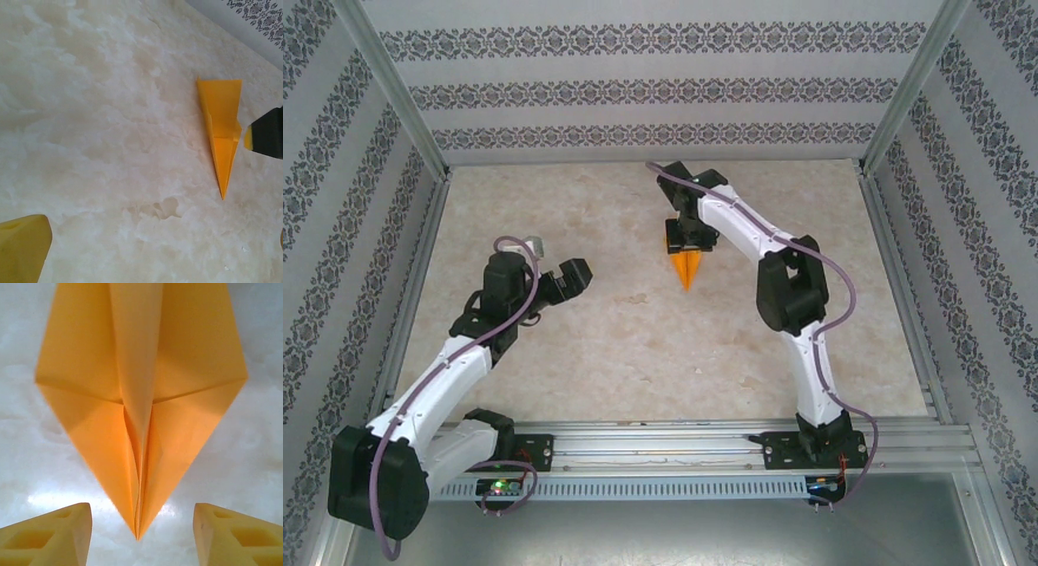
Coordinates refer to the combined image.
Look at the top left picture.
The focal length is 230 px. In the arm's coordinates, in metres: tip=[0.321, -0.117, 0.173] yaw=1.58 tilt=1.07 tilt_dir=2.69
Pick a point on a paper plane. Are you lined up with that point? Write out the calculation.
Paper plane: at (222, 133)
Where the gripper would land if lowered straight down: (53, 241)
Error right in the image ≈ 0.222 m
Error up in the image ≈ 0.171 m
Image right, in the arm's axes = (cos(yaw), sin(yaw)) = (cos(1.58), sin(1.58)) = (-0.009, 1.000)
Image up, in the arm's axes = (-sin(yaw), cos(yaw)) = (-1.000, -0.009)
Move = error right × image right + error up × image up = 0.222 × (-0.009, 1.000) + 0.171 × (-1.000, -0.009) = (-0.173, 0.220) m
New position = tip + move = (0.321, -0.117) + (-0.173, 0.220) = (0.148, 0.103) m
Distance to move = √((-0.173)² + 0.220²) = 0.280 m
Lined up (within 0.02 m)? 0.280 ≥ 0.02, so no
